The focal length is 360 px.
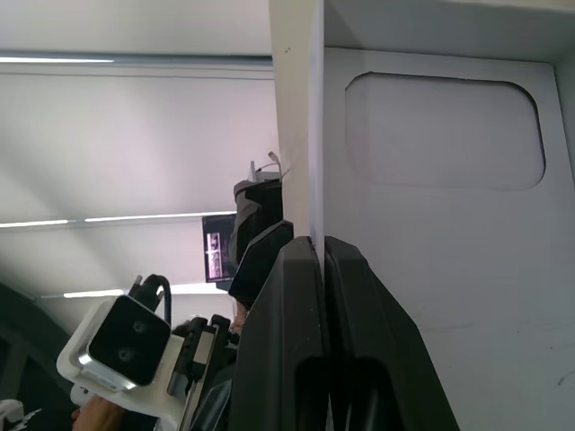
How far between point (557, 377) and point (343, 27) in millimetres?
141

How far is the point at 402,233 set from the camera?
12.4 centimetres

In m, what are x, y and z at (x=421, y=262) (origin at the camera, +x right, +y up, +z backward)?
(0.048, -0.016, -0.122)

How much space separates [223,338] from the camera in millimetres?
203

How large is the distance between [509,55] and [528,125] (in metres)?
0.030

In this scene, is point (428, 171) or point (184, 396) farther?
point (184, 396)

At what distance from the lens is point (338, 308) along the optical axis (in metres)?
0.066

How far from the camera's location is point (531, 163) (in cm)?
14.3

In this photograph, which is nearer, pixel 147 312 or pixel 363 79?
pixel 363 79

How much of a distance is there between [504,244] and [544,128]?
58mm

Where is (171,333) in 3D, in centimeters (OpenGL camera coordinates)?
(-6.6, -7.0, -20.8)

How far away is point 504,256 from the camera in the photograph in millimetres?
127

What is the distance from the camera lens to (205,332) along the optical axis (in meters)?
0.208

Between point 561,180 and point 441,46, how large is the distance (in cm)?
7.3

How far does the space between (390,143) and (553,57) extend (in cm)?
8.5

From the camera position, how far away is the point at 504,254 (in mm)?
127

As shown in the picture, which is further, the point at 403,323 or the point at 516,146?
the point at 516,146

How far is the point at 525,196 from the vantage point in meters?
0.138

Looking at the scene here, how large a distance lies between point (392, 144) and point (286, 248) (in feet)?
0.238

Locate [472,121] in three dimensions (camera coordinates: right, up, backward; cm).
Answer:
(7.7, 3.8, -14.3)

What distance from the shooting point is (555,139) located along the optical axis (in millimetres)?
147

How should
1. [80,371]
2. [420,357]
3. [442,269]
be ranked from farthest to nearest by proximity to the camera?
[80,371], [442,269], [420,357]

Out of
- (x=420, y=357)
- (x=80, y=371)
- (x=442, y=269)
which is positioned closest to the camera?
(x=420, y=357)
